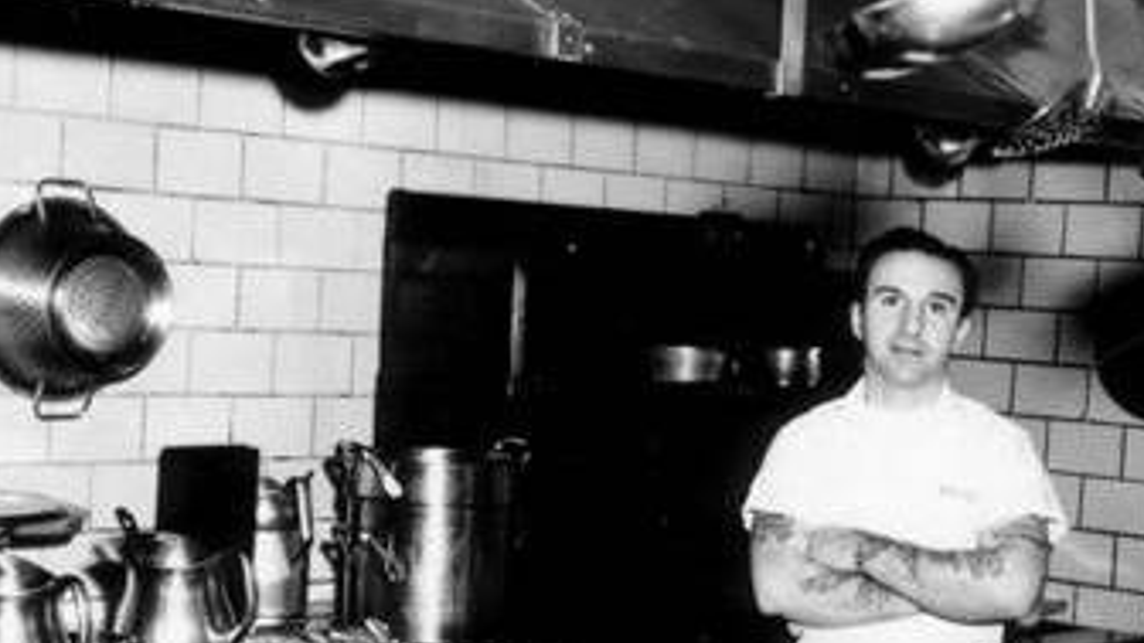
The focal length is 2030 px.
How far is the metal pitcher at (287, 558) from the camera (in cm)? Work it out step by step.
Endpoints: (289, 475), (277, 626)
Real size ~ 34.6 cm
Apparent size = sqrt((289 - 277)**2 + (626 - 475)**2) = 151 px
Depth = focal length * real size / apparent size = 2030 * 34.6 / 151 = 465.2 cm
